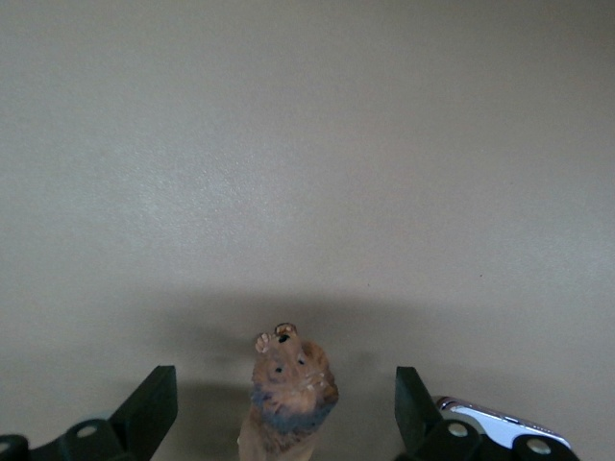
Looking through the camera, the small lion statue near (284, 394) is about 12.6 cm away.
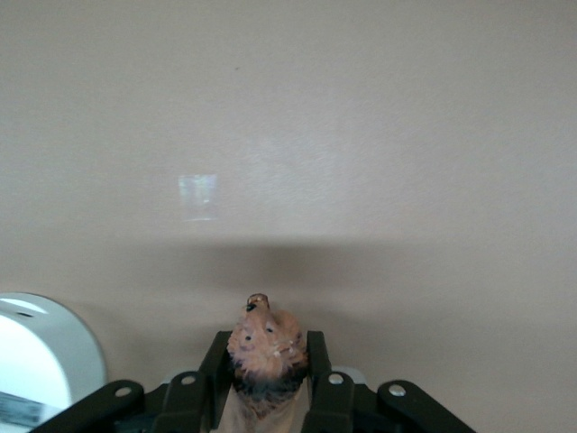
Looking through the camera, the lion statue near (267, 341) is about 12.8 cm away.
